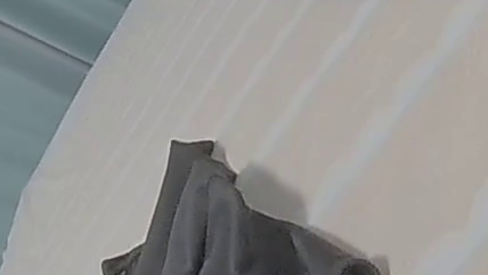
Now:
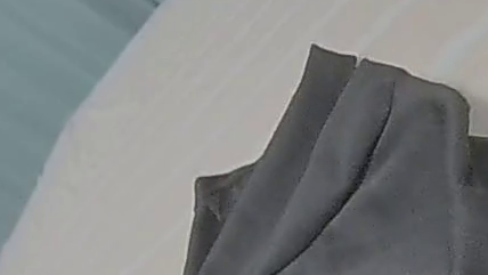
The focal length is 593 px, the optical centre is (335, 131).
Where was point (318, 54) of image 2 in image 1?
[177, 149]
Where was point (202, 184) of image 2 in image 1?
[108, 265]
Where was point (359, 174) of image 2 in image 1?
[202, 255]
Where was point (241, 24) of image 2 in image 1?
[145, 98]
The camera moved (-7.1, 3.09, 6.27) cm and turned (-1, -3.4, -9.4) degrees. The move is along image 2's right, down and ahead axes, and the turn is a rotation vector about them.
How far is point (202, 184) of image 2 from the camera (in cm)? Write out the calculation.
Same point in image 1: (108, 265)
Lens distortion: too large to triangulate
Depth ≈ 34.9 cm
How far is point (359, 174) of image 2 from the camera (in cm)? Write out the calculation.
Same point in image 1: (202, 255)
Lens distortion: small
Corrected for the turn = (202, 255) rotated by (1, 3.4, 9.4) degrees = (221, 223)
Disparity in x = 221 − 359 = -138 px
Pixels from centre = 221 − 335 = -114 px
Depth = (focal length × move right − pixels from centre × move ahead) ÷ disparity = (593 × (-7.1) − (-114) × 6.27) ÷ (-138) = (-4210.3 − (-714.78)) ÷ (-138) = -3495.52 ÷ (-138) = 25.3 cm
